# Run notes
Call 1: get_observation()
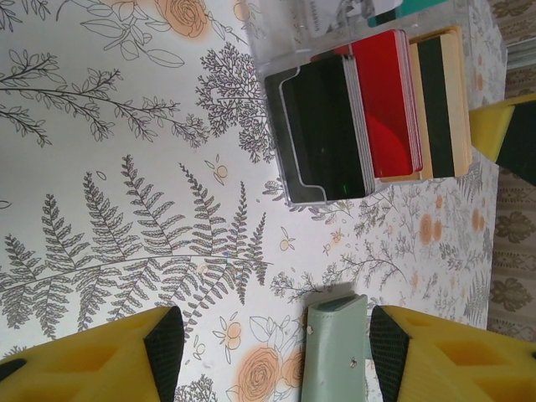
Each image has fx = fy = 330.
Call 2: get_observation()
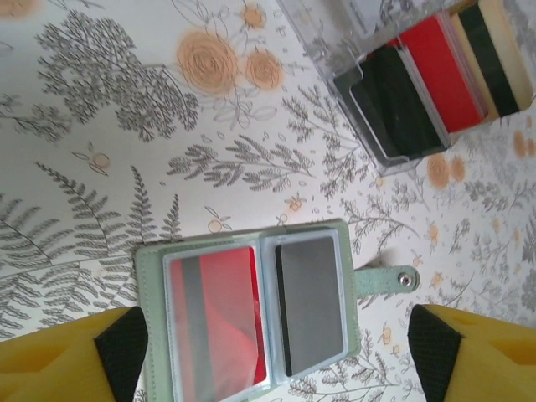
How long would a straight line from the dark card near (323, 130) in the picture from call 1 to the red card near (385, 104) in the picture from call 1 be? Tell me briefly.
Looks like 40 mm.
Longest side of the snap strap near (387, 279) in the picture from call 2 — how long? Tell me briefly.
Looks like 49 mm.
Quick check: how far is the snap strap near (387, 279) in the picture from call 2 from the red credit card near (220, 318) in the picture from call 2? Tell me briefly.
Somewhere around 129 mm.
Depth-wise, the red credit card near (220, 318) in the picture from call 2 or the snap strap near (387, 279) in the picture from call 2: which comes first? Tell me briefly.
Should be the red credit card.
